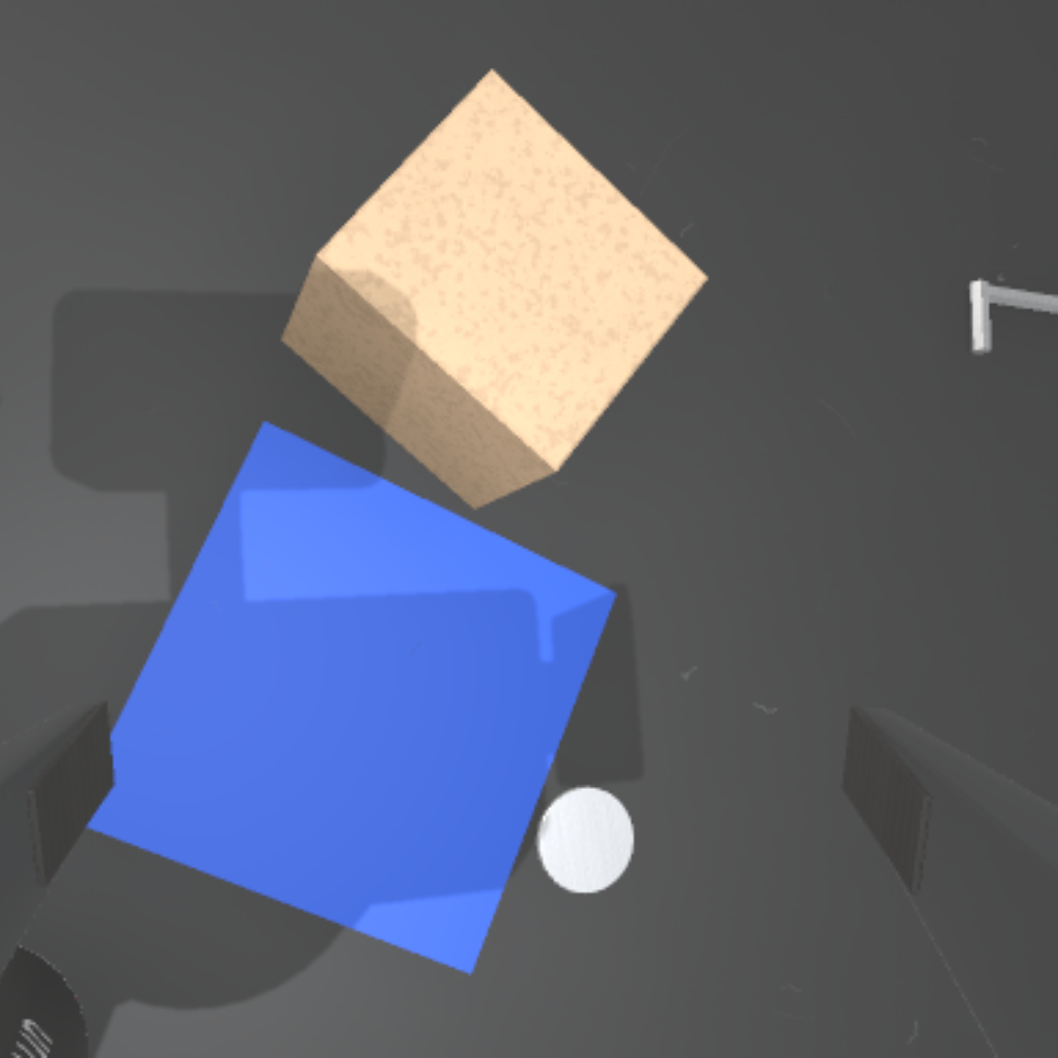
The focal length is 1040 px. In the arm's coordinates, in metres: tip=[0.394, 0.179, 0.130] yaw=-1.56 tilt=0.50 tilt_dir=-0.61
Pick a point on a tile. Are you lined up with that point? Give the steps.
Tile: at (354, 703)
Where the gripper would land: (357, 713)
Offset right in the image ≈ -0.001 m
Offset up in the image ≈ 0.003 m
Image right, in the arm's axes = (cos(yaw), sin(yaw)) = (cos(-1.56), sin(-1.56)) = (0.011, -1.000)
Image up, in the arm's axes = (-sin(yaw), cos(yaw)) = (1.000, 0.011)
Move = offset right * image right + offset up * image up = -0.001 * (0.011, -1.000) + 0.003 * (1.000, 0.011) = (0.003, 0.001) m
New position = tip + move = (0.394, 0.179) + (0.003, 0.001) = (0.397, 0.180) m
Length of the move = sqrt(0.003^2 + 0.001^2) = 0.003 m
Lined up (within 0.02 m)? 0.003 < 0.02, so yes
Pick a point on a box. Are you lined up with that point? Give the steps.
Box: at (491, 298)
Where the gripper would land: (357, 713)
Offset right in the image ≈ 0.016 m
Offset up in the image ≈ 0.085 m
Image right, in the arm's axes = (cos(yaw), sin(yaw)) = (cos(-1.56), sin(-1.56)) = (0.011, -1.000)
Image up, in the arm's axes = (-sin(yaw), cos(yaw)) = (1.000, 0.011)
Move = offset right * image right + offset up * image up = 0.016 * (0.011, -1.000) + 0.085 * (1.000, 0.011) = (0.085, -0.015) m
New position = tip + move = (0.394, 0.179) + (0.085, -0.015) = (0.479, 0.164) m
Length of the move = sqrt(0.085^2 + (-0.015)^2) = 0.086 m
Lined up (within 0.02 m)? 0.086 >= 0.02, so no
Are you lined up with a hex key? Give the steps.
Hex key: at (1026, 301)
Where the gripper would land: (357, 713)
Offset right in the image ≈ 0.205 m
Offset up in the image ≈ 0.122 m
Image right, in the arm's axes = (cos(yaw), sin(yaw)) = (cos(-1.56), sin(-1.56)) = (0.011, -1.000)
Image up, in the arm's axes = (-sin(yaw), cos(yaw)) = (1.000, 0.011)
Move = offset right * image right + offset up * image up = 0.205 * (0.011, -1.000) + 0.122 * (1.000, 0.011) = (0.124, -0.204) m
New position = tip + move = (0.394, 0.179) + (0.124, -0.204) = (0.518, -0.025) m
Length of the move = sqrt(0.124^2 + (-0.204)^2) = 0.239 m
Lined up (within 0.02 m)? 0.239 >= 0.02, so no
